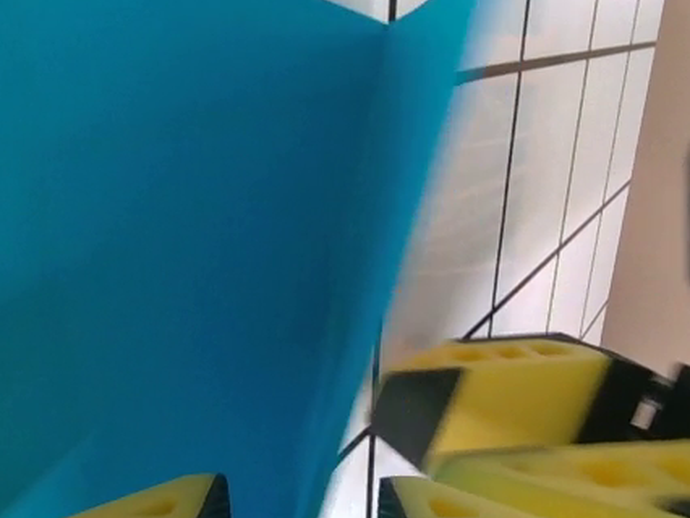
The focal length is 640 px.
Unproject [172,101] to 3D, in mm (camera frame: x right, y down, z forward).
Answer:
(-28, -26, 103)

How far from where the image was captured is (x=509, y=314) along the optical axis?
0.992 ft

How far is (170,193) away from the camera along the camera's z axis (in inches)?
4.21

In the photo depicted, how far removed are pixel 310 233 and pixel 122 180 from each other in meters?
0.055

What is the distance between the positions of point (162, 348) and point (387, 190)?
0.083m

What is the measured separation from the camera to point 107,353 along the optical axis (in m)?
0.102

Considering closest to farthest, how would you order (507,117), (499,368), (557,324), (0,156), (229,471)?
(0,156) < (229,471) < (499,368) < (507,117) < (557,324)

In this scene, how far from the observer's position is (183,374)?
11.9cm

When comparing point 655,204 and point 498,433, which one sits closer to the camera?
point 498,433

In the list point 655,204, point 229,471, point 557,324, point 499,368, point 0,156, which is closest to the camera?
point 0,156

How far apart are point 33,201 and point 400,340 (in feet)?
0.447

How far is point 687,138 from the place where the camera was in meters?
0.537

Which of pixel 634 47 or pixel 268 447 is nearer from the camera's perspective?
pixel 268 447

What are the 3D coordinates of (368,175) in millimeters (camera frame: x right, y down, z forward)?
(6, -21, 163)

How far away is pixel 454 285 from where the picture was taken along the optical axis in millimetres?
232

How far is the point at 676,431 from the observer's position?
0.168m

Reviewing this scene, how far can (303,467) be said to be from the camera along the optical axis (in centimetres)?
16.6

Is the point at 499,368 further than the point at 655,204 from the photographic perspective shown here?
No

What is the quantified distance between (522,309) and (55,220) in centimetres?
26.6

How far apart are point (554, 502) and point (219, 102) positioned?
0.286 ft

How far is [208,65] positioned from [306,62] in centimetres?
2.9

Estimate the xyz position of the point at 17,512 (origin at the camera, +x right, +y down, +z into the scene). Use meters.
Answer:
(-0.050, 0.039, 0.093)

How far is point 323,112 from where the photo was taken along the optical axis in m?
0.140
